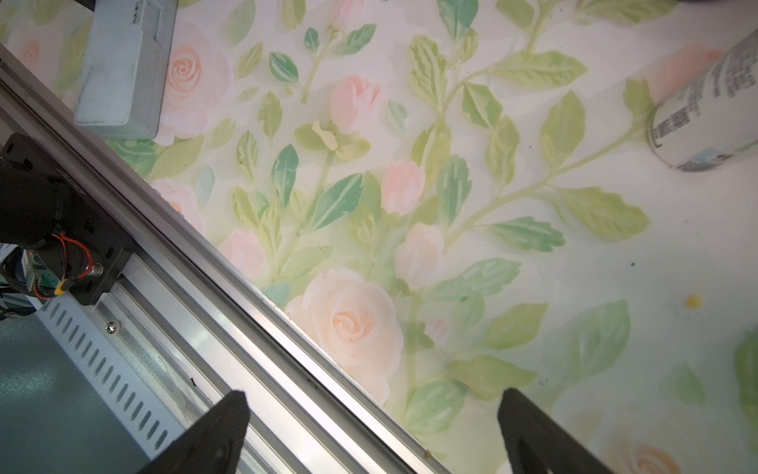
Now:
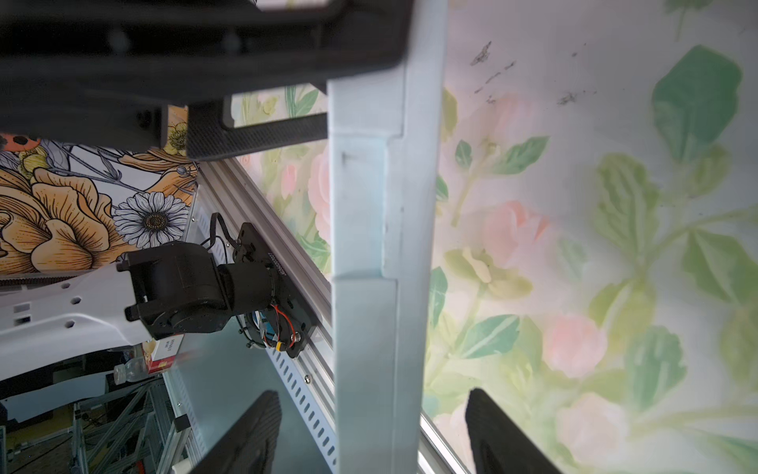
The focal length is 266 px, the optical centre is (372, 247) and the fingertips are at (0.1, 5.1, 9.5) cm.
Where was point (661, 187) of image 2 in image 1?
[447, 57]
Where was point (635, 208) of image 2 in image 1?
[433, 72]
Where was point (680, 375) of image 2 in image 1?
[469, 187]
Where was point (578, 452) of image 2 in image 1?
[412, 280]
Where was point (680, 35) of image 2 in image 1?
out of view
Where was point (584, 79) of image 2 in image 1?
out of view
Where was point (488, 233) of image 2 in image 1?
[334, 105]
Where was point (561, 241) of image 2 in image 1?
[389, 104]
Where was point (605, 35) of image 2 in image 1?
out of view
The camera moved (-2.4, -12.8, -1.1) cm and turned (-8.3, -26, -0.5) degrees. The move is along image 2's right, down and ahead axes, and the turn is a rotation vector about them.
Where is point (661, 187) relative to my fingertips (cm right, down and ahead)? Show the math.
Same point in image 1: (447, 57)
Lens distortion: small
With the camera's turn undone = (447, 57) rotated by (8.3, 26, 0.5) degrees = (642, -86)
Disparity in y = -86 − 187 = -273 px
Pixels from centre = -86 − 247 = -333 px
Depth = (focal length × move down − pixels from centre × move ahead) / disparity = (266 × (-12.8) − (-333) × (-1.1)) / (-273) = (-3404.8 − 366.3) / (-273) = -3771.1 / (-273) = 13.8 cm
Right of the camera ≈ 15.1 cm
Down from the camera ≈ -2.9 cm
Offset = (right, down, depth) − fingertips = (15.1, -2.9, 13.8) − (0.1, 5.1, 9.5) = (15.0, -8.0, 4.3) cm
Is that point where the fingertips would close? no
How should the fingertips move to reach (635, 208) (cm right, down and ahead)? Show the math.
Same point in image 1: (433, 72)
Lens distortion: small
With the camera's turn undone = (433, 72) rotated by (8.3, 26, 0.5) degrees = (612, -51)
Disparity in y = -51 − 208 = -259 px
Pixels from centre = -51 − 247 = -298 px
Depth = (focal length × move down − pixels from centre × move ahead) / disparity = (266 × (-12.8) − (-298) × (-1.1)) / (-259) = (-3404.8 − 327.8) / (-259) = -3732.6 / (-259) = 14.4 cm
Right of the camera = (x − centre x) × depth / focal length = (635 − 372) × 14.4 / 266 = 14.2 cm
Down from the camera = (y − centre y) × depth / focal length = (208 − 247) × 14.4 / 266 = -2.1 cm
Offset = (right, down, depth) − fingertips = (14.2, -2.1, 14.4) − (0.1, 5.1, 9.5) = (14.1, -7.2, 4.9) cm
Is that point where the fingertips would close? no
